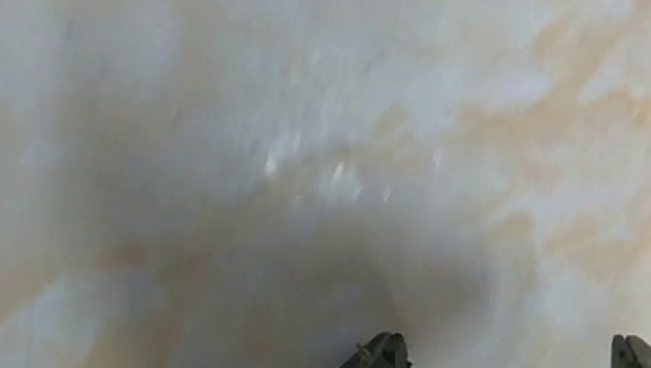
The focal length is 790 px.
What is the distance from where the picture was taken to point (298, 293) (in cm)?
14.3

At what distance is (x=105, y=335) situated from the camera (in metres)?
0.131

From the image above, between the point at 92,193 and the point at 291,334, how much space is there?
41 millimetres

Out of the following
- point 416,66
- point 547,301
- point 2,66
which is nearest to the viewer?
point 2,66

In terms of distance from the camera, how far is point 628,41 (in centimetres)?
16.3

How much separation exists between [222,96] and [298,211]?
23 millimetres

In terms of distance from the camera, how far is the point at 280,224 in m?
0.140

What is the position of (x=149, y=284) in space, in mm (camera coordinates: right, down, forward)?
(-27, 16, 133)

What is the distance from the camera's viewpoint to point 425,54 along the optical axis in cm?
14.4

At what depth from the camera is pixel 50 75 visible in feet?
0.401

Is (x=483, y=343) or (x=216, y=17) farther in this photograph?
(x=483, y=343)

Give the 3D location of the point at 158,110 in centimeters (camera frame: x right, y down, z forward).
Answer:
(-2.4, -1.1, 12.9)

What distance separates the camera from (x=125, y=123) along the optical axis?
0.127 metres

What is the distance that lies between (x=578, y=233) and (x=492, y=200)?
26 mm

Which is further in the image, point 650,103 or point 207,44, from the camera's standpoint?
point 650,103

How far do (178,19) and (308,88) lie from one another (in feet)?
0.074

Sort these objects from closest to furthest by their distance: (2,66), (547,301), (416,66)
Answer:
(2,66) → (416,66) → (547,301)

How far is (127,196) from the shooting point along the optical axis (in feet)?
0.423

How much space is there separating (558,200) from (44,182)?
0.097 metres

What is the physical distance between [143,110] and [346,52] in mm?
34

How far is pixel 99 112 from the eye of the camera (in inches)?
4.94

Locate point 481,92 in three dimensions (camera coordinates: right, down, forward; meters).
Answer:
(0.030, -0.018, 0.151)

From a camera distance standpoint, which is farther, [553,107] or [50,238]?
[553,107]
